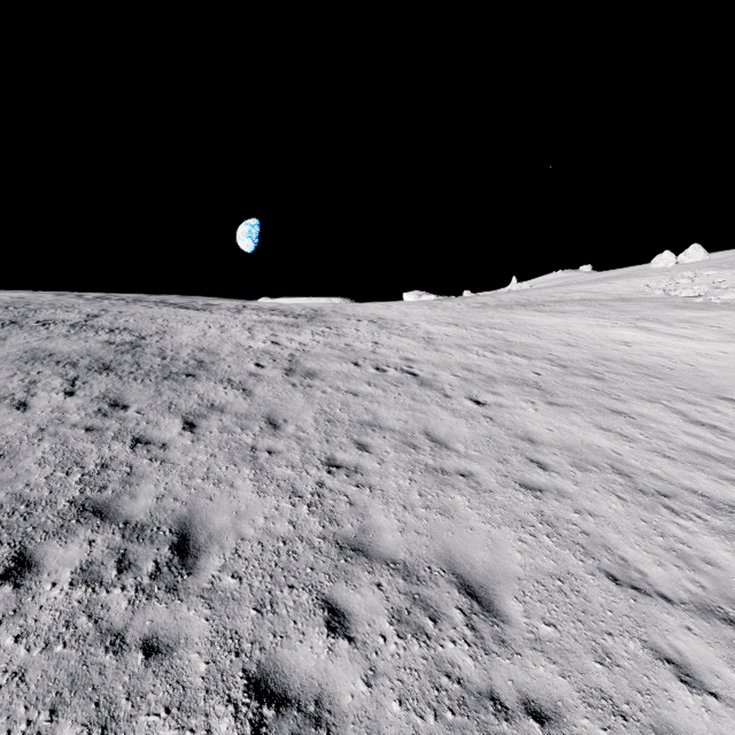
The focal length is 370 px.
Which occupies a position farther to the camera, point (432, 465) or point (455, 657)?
point (432, 465)

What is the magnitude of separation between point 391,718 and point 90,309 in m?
30.0

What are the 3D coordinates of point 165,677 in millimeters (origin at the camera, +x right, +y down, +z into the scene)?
(-2062, 3166, 3760)

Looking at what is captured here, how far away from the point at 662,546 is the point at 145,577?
8.06 m

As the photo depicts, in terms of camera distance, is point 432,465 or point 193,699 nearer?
point 193,699

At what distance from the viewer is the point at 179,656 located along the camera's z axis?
3957mm

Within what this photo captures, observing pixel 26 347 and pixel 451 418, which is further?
pixel 26 347

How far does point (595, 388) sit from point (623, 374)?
7.76ft

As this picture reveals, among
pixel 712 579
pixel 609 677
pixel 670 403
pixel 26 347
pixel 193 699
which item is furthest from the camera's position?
pixel 26 347

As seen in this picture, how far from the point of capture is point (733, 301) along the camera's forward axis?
23719 mm

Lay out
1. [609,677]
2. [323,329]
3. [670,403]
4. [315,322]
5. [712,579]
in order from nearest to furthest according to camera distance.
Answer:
[609,677], [712,579], [670,403], [323,329], [315,322]

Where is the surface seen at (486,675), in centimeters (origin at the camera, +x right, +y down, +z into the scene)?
(133, 345, 411)

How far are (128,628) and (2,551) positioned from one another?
94.2 inches

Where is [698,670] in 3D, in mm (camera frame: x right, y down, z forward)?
(3955, 3612, 4387)

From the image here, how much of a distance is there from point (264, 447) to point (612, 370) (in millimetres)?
14041

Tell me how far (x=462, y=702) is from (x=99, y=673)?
3.73 m

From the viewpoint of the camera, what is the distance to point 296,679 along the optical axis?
3.88m

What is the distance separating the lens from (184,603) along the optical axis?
4523mm

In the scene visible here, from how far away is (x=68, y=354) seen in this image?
13.4 meters

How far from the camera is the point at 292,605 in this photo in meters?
4.65

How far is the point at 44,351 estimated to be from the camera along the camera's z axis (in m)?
13.4

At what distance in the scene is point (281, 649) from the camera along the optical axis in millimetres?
4141

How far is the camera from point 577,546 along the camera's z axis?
6117mm
